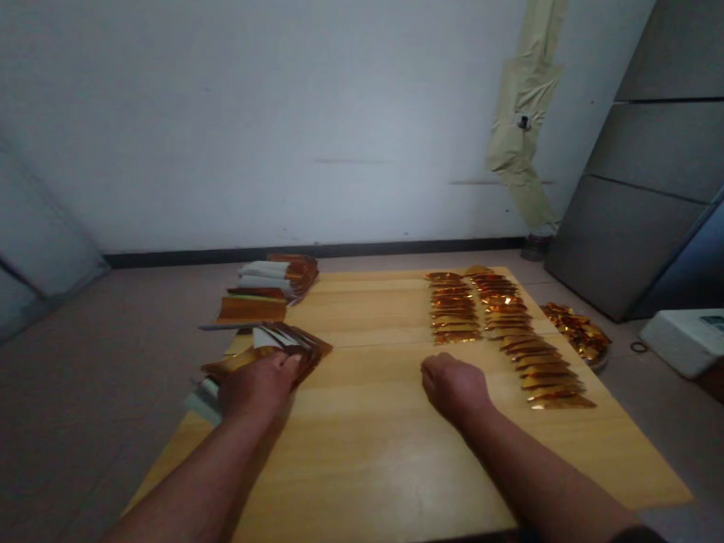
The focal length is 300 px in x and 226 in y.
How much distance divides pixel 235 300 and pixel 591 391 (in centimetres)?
66.9

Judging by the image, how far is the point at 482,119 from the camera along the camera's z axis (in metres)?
1.284

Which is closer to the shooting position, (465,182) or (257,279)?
(257,279)

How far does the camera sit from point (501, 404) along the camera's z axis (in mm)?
403

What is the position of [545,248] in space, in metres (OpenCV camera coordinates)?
(1.086, -0.184, 1.591)

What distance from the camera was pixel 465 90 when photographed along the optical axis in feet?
4.003

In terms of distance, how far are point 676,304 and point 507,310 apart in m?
1.215

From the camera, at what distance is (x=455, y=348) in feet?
1.660

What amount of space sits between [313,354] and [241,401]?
14.0 centimetres

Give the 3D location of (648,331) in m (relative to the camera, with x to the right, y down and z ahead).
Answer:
(1.072, 0.310, 0.938)

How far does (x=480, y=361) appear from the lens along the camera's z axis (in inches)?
18.49

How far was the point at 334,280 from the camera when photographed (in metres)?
0.747

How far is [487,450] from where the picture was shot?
326 mm

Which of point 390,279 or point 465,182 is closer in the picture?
point 390,279

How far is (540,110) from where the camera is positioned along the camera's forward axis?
1.248 m

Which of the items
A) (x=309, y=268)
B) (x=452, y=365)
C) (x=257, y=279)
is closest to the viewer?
(x=452, y=365)

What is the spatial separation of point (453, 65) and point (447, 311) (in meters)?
1.427

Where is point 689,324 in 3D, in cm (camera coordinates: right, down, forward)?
(116.5, 26.0, 85.7)

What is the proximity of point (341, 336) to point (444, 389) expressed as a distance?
235 mm

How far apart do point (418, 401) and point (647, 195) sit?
4.013 ft

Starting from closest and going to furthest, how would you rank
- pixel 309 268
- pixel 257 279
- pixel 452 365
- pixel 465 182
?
pixel 452 365 → pixel 257 279 → pixel 309 268 → pixel 465 182

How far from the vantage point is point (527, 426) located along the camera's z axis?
36.6 cm
